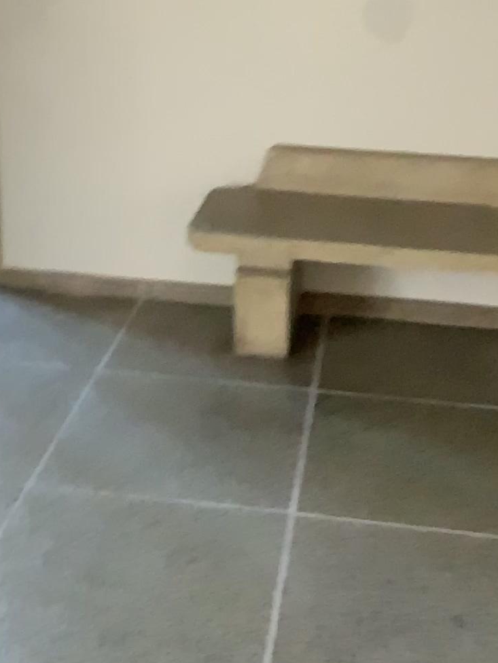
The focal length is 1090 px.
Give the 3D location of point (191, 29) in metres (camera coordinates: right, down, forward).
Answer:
(-0.20, -1.03, 3.66)

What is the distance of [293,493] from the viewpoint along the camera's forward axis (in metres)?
2.86

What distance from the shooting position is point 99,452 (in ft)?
9.92

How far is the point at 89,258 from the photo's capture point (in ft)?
13.2

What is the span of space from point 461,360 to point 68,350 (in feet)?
4.21

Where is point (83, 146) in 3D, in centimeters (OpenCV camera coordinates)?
(-59, -66, 388)

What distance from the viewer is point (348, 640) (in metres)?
2.35

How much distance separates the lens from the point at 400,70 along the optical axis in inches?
142

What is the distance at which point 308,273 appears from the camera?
11.6ft

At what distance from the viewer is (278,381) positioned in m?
3.45

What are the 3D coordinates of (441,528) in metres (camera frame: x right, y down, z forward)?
(0.47, 0.48, 2.73)

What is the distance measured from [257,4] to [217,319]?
3.61ft

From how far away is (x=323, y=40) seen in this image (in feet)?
11.9

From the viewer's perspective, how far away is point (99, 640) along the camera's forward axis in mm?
2329
